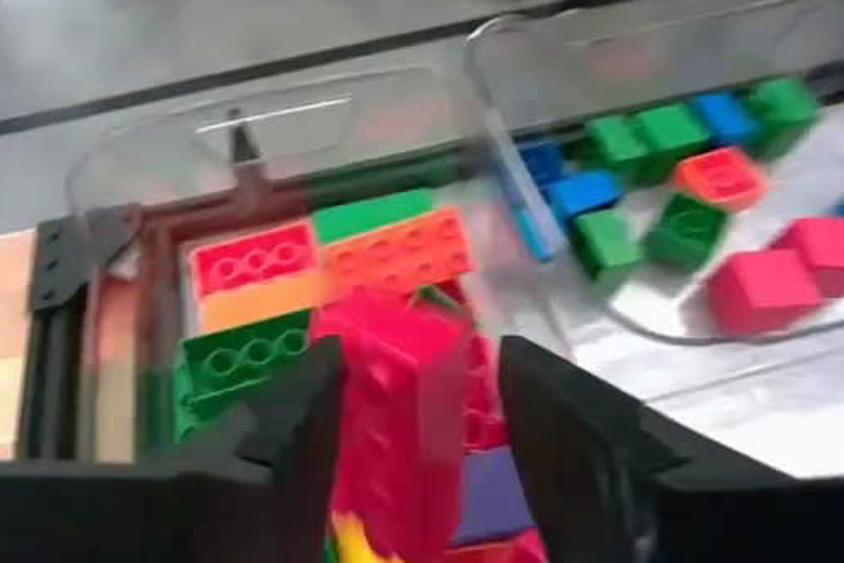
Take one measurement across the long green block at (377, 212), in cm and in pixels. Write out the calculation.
Actual size ≈ 6.1 cm
Edge pixels: (315, 228), (431, 199)
Size in pixels = √((431 - 315)² + (228 - 199)²) = 120 px
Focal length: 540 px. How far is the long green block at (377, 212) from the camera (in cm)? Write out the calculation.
Distance = focal length · actual size / size in pixels = 540 · 6.1 / 120 = 27.4 cm
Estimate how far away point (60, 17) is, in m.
2.012
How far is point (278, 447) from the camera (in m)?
0.063
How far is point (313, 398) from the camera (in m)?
0.076
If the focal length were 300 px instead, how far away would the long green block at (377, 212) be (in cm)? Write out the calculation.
Distance = focal length · actual size / size in pixels = 300 · 6.1 / 120 = 15.2 cm
